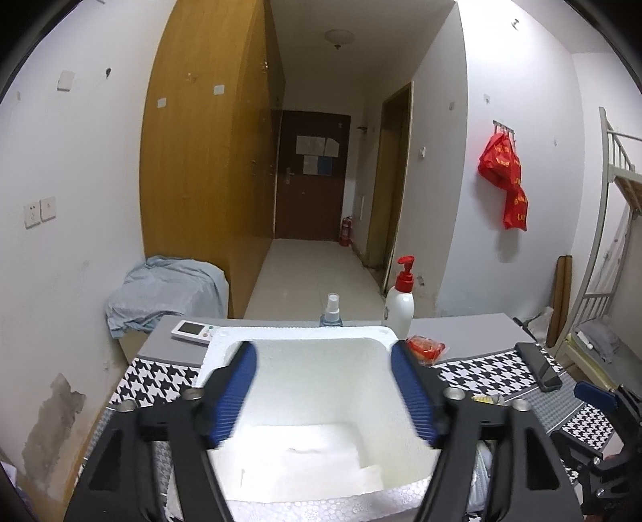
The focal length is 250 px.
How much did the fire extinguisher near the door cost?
I can't tell its price from the photo.
What's the camera's distance to pixel 376,133, in metres? Number only.
2.52
How far away from the viewer does the spot seen at 305,454 sit, in metres? Number only.
0.23
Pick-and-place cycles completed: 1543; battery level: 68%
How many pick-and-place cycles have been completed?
1543 cycles
distance from camera to pixel 410,115, in metres? Number only.
1.66
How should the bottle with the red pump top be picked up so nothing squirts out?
Grip it around the body and keep it upright, without pressing down on the pump.
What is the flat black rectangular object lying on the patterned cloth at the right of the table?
A smartphone
